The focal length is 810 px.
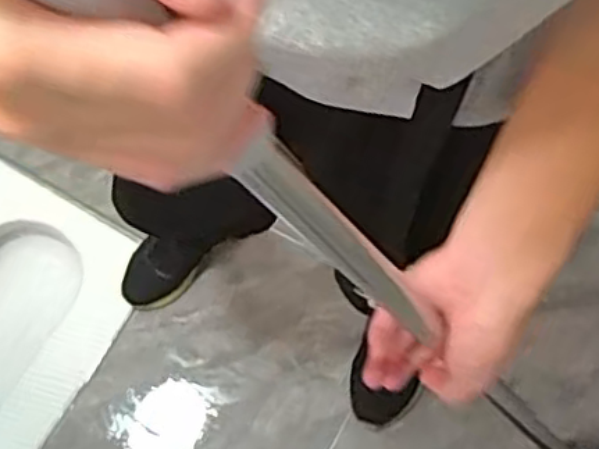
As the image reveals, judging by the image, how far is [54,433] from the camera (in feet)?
4.368

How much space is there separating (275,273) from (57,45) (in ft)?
4.009

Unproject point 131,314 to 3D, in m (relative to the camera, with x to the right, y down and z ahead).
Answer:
(-0.296, 0.157, 1.397)

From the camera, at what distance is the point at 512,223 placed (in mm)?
450

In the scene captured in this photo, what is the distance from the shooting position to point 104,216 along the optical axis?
4.765 feet

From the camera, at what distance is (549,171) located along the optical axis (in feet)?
1.422

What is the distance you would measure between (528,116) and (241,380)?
1.015 metres

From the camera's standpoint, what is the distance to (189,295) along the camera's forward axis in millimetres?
1394

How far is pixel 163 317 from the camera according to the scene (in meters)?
1.383

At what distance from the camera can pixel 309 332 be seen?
4.557ft

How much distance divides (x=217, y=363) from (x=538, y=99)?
1.026 metres

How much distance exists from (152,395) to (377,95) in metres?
0.972

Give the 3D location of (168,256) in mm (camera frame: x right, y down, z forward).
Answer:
(-230, 55, 1397)

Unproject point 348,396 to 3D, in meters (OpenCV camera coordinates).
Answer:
(0.074, 0.278, 1.339)

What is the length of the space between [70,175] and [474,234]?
3.714 feet

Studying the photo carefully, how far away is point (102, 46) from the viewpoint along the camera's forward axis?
20.3 centimetres

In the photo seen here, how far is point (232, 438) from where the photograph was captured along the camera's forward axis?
1341mm
